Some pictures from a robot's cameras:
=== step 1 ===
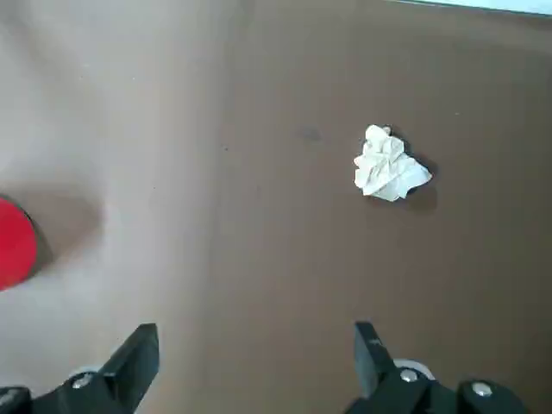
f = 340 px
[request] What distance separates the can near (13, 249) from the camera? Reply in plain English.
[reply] The can near (13, 249) is at a depth of 57 cm.
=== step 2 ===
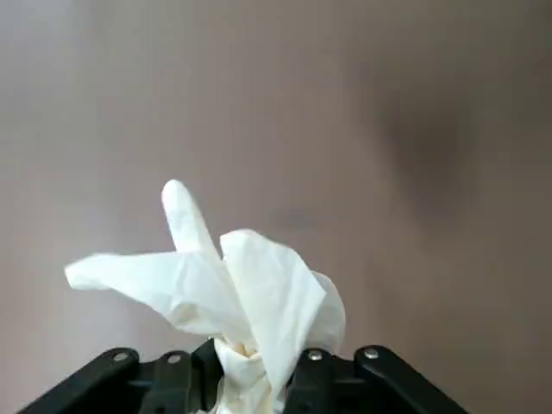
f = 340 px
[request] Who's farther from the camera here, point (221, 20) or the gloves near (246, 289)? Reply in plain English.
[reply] Between point (221, 20) and the gloves near (246, 289), the one lying at greater depth is point (221, 20).
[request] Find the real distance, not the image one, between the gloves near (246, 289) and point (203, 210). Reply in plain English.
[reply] The vector from the gloves near (246, 289) to point (203, 210) has a length of 20 cm.
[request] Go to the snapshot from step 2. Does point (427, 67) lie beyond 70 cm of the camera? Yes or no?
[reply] No.
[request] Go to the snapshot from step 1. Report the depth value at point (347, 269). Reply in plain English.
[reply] The distance from the camera to point (347, 269) comes out to 65 cm.
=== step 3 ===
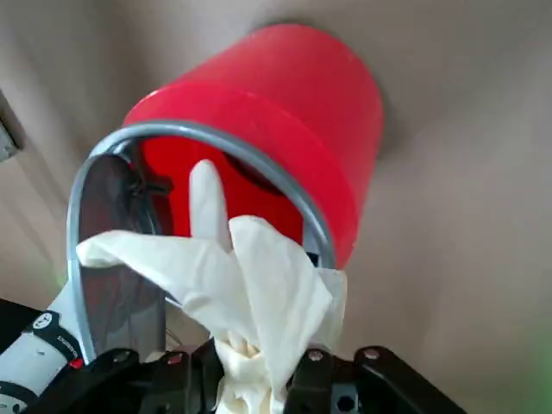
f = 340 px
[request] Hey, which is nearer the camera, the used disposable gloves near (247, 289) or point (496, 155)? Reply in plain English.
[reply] Of the used disposable gloves near (247, 289) and point (496, 155), the one in front from the camera's view is the used disposable gloves near (247, 289).
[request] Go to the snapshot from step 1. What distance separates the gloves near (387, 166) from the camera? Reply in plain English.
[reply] Relative to the camera, the gloves near (387, 166) sit at a depth of 61 cm.
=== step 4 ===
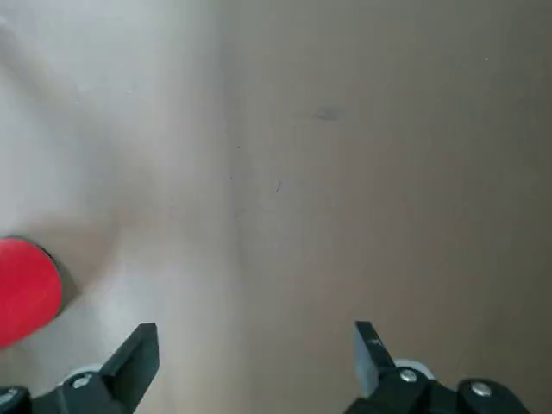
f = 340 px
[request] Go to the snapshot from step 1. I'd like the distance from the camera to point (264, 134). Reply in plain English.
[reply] Along the camera's viewing axis, point (264, 134) is 63 cm out.
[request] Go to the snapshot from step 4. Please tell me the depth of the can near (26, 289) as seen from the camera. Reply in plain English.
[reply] From where the picture was taken, the can near (26, 289) is about 53 cm away.
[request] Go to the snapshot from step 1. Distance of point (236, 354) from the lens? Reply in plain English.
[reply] Measured from the camera, point (236, 354) is 66 cm away.
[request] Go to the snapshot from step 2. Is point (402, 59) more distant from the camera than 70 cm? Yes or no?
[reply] No.
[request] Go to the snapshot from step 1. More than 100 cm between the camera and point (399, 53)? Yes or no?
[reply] No.
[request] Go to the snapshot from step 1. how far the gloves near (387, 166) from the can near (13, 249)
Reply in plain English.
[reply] The distance of the gloves near (387, 166) from the can near (13, 249) is about 68 cm.
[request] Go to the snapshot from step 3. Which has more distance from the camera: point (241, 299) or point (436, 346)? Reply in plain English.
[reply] Between point (436, 346) and point (241, 299), the more distant from the lens is point (436, 346).
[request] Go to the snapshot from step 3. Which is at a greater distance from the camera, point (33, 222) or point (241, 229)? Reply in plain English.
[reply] Between point (33, 222) and point (241, 229), the object deeper in the scene is point (33, 222).
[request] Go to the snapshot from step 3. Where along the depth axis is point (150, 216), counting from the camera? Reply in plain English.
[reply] Point (150, 216) lies at roughly 22 cm from the camera.
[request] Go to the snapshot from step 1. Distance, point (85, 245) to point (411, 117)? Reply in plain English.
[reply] Taking depth into account, point (85, 245) and point (411, 117) are 67 cm apart.
